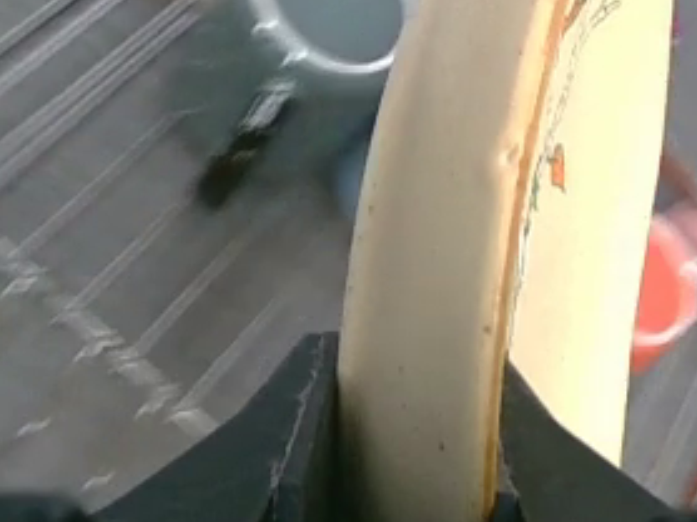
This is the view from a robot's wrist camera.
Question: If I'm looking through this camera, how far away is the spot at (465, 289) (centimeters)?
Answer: roughly 9.6 centimeters

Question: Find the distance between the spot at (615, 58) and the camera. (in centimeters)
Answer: roughly 21.4 centimeters

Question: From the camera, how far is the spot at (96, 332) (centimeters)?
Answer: roughly 42.6 centimeters

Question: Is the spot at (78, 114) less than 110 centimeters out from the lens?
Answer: yes

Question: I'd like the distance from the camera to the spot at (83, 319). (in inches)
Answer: roughly 16.8 inches

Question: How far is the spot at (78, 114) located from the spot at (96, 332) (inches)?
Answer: roughly 4.0 inches

